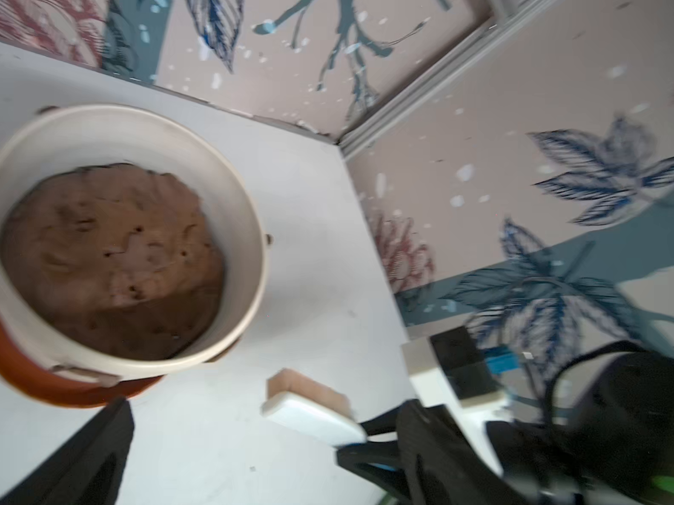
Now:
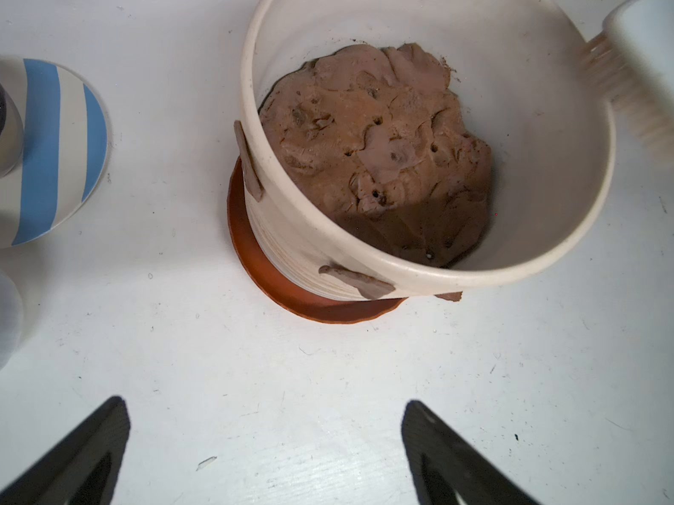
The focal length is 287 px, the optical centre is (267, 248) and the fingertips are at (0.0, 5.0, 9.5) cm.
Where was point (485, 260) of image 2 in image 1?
[203, 342]
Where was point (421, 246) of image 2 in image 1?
[168, 330]
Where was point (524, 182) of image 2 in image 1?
[236, 284]
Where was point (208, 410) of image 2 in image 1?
out of view
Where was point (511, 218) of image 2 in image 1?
[227, 308]
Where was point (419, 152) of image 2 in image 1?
[171, 257]
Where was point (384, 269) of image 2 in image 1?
[105, 366]
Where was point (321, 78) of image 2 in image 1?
[91, 186]
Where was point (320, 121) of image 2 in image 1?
[84, 224]
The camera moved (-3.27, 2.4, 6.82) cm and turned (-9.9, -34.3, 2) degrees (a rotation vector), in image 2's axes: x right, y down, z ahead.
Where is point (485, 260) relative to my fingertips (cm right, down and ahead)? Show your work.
In image 1: (203, 342)
Lens distortion: small
With the camera's turn undone = (203, 342) rotated by (9.9, 34.3, -2) degrees = (383, 291)
Parallax in x = 383 - 485 = -102 px
Pixels from centre = 383 - 267 = 116 px
Depth = (focal length * move right - pixels from centre * move ahead) / parallax = (287 * (-3.27) - 116 * 6.82) / (-102) = (-938.49 - 791.12) / (-102) = -1729.61 / (-102) = 17.0 cm
Right of the camera = (x - centre x) * depth / focal length = (485 - 267) * 17.0 / 287 = 12.9 cm
Down from the camera = (y - centre y) * depth / focal length = (260 - 248) * 17.0 / 287 = 0.7 cm
Offset = (right, down, depth) - fingertips = (12.9, 0.7, 17.0) - (0.0, 5.0, 9.5) = (12.9, -4.3, 7.5) cm
Between the fingers? no
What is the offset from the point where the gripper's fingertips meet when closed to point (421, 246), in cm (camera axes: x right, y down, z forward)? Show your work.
In image 1: (168, 330)
Lens distortion: small
With the camera's turn undone = (168, 330) rotated by (9.9, 34.3, -2) degrees = (348, 276)
Parallax in x = 348 - 421 = -73 px
Pixels from centre = 348 - 267 = 81 px
Depth = (focal length * move right - pixels from centre * move ahead) / parallax = (287 * (-3.27) - 81 * 6.82) / (-73) = (-938.49 - 552.42) / (-73) = -1490.91 / (-73) = 20.4 cm
Right of the camera = (x - centre x) * depth / focal length = (421 - 267) * 20.4 / 287 = 10.9 cm
Down from the camera = (y - centre y) * depth / focal length = (246 - 248) * 20.4 / 287 = -0.1 cm
Offset = (right, down, depth) - fingertips = (10.9, -0.1, 20.4) - (0.0, 5.0, 9.5) = (10.9, -5.1, 10.9) cm
Between the fingers? no
